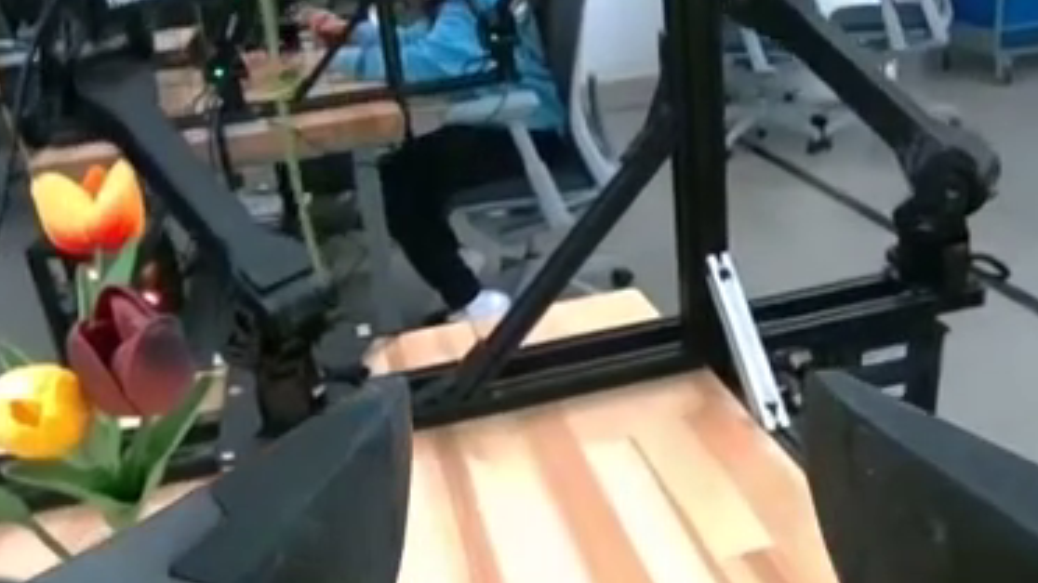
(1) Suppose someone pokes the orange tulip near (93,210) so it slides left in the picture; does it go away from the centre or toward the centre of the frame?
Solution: Away from the centre
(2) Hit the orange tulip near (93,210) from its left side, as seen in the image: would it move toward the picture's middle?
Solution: Yes
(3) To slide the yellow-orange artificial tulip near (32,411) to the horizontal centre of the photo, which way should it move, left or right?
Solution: Right
